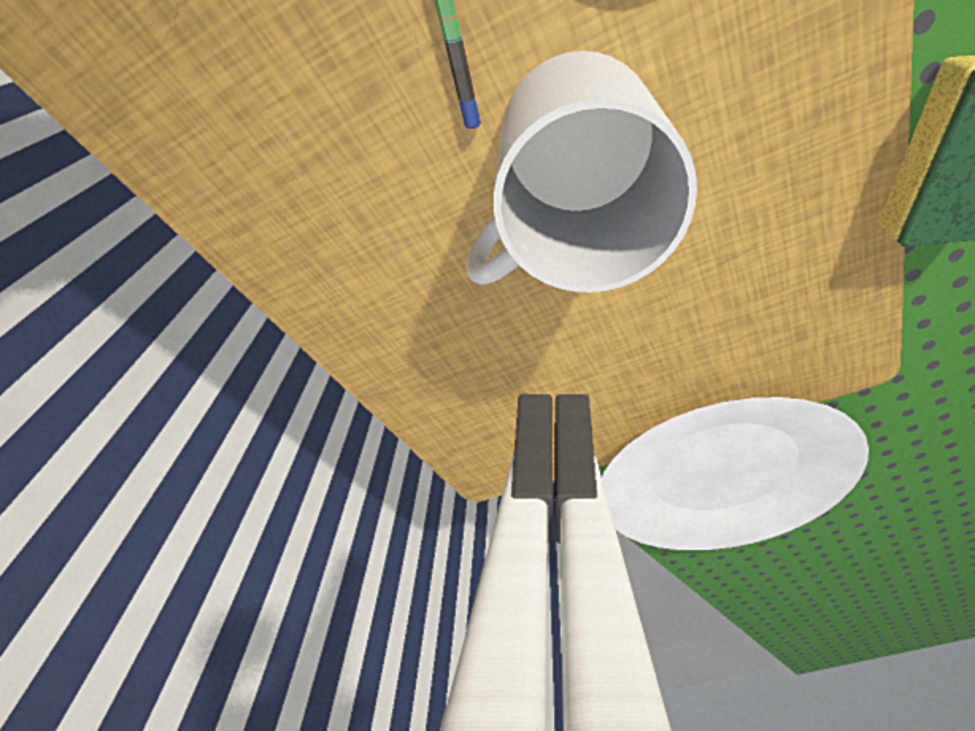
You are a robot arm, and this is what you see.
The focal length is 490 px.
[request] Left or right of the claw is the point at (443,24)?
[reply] Left
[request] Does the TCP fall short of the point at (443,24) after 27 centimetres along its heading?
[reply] No
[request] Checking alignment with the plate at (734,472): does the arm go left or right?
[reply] Right
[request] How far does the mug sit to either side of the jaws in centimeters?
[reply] 1.8 centimetres right
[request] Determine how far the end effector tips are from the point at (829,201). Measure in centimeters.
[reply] Around 24.9 centimetres
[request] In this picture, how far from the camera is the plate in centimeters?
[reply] Around 46.3 centimetres
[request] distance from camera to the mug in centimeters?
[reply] Around 27.0 centimetres
